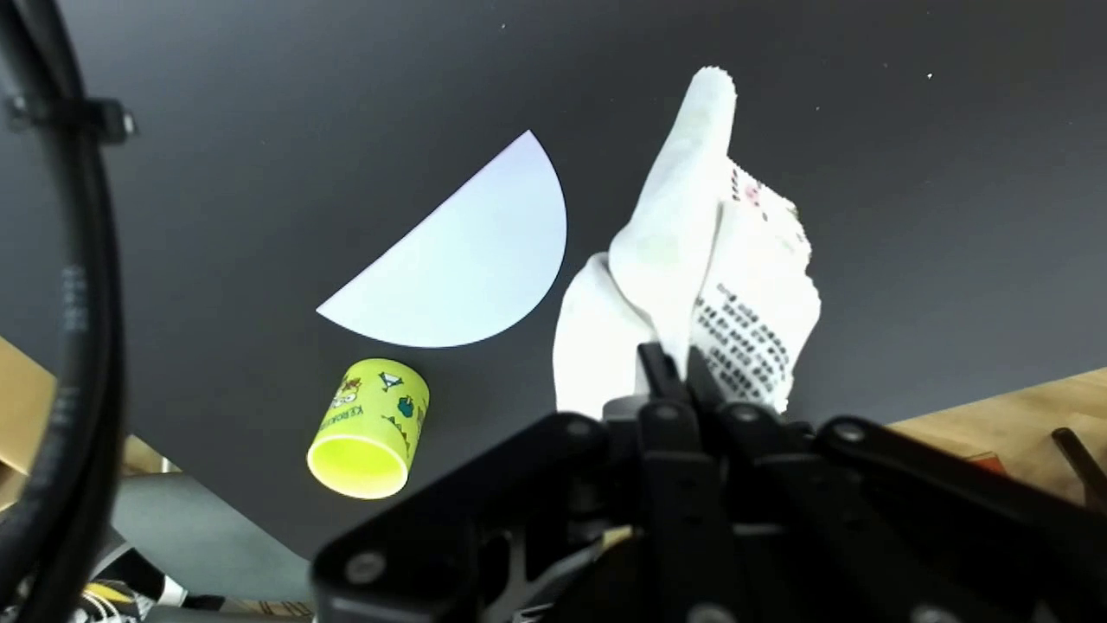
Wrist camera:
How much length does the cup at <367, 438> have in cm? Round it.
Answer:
13
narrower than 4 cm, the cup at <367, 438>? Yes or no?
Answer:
no
